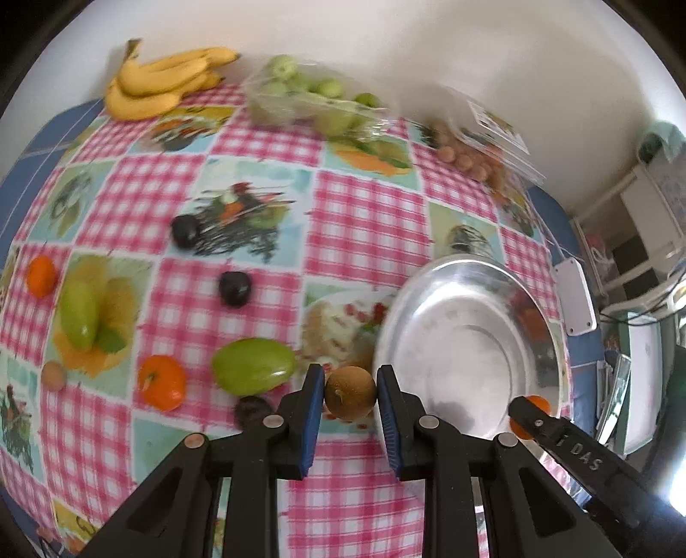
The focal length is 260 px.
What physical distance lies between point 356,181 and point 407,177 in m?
0.07

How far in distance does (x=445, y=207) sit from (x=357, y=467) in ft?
0.94

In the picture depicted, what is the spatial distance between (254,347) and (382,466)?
132 millimetres

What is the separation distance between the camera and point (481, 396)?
219mm

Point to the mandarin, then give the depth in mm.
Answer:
(538, 404), 154 mm

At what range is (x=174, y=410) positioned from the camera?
0.480ft

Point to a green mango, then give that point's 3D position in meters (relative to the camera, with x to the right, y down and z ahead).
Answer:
[253, 365], at (-0.057, 0.038, 0.148)

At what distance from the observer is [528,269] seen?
1.001ft

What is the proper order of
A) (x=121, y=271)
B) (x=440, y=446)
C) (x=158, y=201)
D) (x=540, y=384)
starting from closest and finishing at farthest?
(x=440, y=446) → (x=121, y=271) → (x=158, y=201) → (x=540, y=384)

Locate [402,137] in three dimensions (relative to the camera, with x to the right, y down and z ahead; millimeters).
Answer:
(81, -241, 328)

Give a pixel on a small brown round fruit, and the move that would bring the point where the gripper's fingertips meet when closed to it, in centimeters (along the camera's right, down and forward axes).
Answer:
(350, 393), offset (0.2, 0.6, -1.8)

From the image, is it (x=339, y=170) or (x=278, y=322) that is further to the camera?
(x=339, y=170)

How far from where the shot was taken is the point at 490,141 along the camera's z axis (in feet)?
0.85

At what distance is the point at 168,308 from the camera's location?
17.0cm

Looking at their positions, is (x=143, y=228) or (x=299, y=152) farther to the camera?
(x=299, y=152)

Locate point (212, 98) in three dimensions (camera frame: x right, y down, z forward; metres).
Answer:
(-0.200, -0.300, 0.263)

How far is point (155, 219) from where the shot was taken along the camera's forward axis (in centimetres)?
18.7

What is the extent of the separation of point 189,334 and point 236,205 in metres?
0.12

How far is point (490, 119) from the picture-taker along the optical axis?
28.0 centimetres

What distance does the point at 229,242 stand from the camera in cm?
20.2
